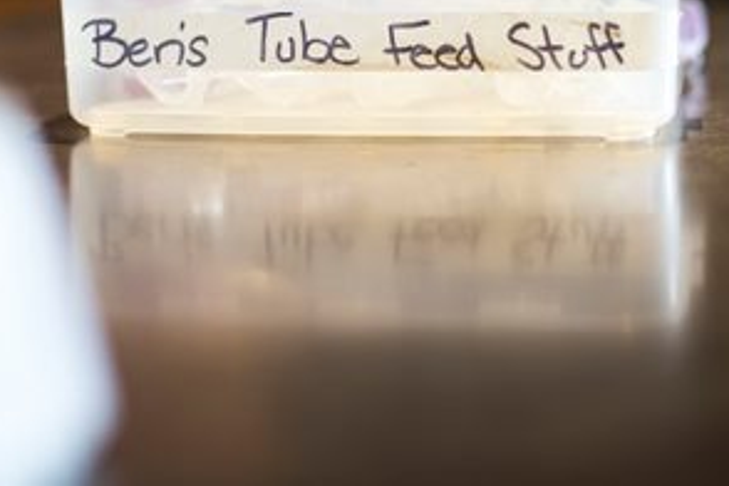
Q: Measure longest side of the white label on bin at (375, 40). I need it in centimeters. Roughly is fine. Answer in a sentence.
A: The actual length of the white label on bin at (375, 40) is close to 28 centimeters.
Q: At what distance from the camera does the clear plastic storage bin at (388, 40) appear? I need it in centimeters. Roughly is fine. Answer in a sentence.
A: The camera sees the clear plastic storage bin at (388, 40) at a depth of 112 centimeters.
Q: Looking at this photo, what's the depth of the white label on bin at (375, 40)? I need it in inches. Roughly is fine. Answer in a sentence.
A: The distance between the lens and the white label on bin at (375, 40) is 44 inches.
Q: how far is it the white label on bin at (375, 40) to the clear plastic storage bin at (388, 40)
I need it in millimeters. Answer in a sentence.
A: The direct distance between the white label on bin at (375, 40) and the clear plastic storage bin at (388, 40) works out to 6 millimeters.
